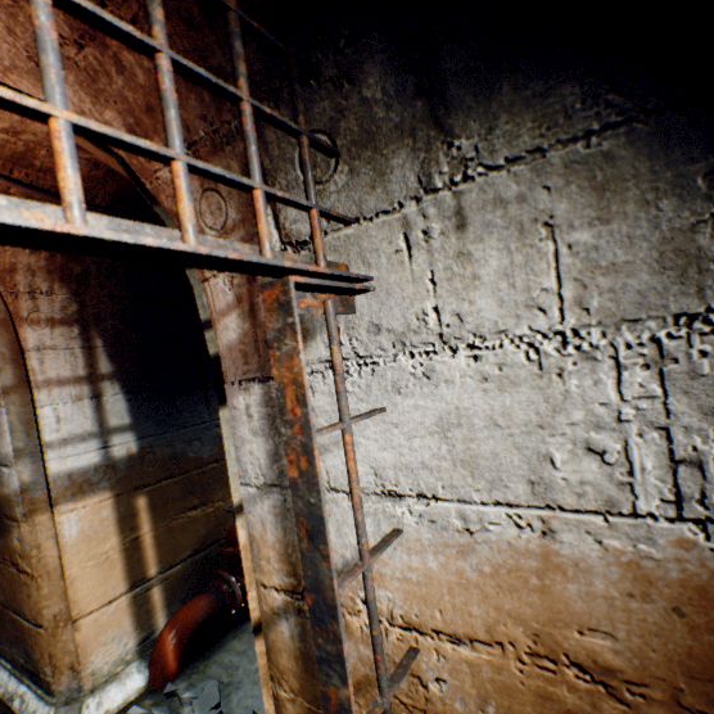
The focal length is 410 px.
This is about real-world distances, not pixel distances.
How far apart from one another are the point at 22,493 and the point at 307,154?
2681mm

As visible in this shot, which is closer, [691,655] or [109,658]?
[691,655]

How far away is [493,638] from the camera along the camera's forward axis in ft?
2.92

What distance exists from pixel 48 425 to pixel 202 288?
1.87 meters

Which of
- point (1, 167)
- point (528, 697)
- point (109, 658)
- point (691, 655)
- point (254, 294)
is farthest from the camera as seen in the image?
point (109, 658)

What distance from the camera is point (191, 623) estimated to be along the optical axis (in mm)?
2812

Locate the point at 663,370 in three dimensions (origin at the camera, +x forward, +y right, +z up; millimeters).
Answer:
(697, 520, -23)

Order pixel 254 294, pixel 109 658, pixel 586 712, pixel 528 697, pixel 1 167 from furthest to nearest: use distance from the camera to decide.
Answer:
pixel 109 658
pixel 1 167
pixel 254 294
pixel 528 697
pixel 586 712

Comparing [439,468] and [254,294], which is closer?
[439,468]

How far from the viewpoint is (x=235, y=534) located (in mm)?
3267

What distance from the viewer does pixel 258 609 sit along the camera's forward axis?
1.34m

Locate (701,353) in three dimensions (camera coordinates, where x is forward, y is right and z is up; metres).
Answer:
(0.67, 0.56, 0.00)

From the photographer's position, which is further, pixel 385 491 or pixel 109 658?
pixel 109 658

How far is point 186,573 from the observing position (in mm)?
3037

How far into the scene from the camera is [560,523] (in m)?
0.80

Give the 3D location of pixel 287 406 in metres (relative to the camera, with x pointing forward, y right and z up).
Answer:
(0.76, -0.13, -0.09)

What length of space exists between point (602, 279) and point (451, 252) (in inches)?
11.3

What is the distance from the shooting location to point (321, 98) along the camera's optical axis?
3.06ft

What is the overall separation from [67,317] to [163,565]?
5.98 feet

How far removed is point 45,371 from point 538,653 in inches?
112

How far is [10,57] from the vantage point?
45.6 inches

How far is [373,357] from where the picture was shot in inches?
39.6

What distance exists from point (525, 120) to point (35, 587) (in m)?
3.32
